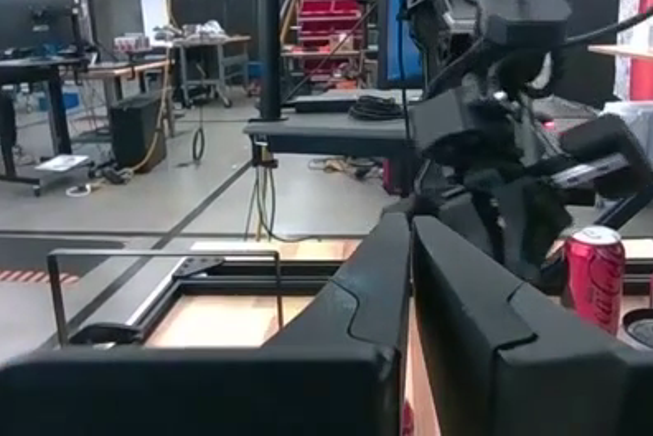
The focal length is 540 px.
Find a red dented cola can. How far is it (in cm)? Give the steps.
Pixel: (592, 245)
Endpoints: (568, 280), (622, 280)
Apparent size = 622 - 568 = 54 px
Physical size ≈ 5.6 cm
Distance from the camera = focal length · physical size / apparent size = 540 · 5.6 / 54 = 56.0 cm
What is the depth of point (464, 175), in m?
0.371
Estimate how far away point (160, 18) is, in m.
5.329
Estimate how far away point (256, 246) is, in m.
0.881
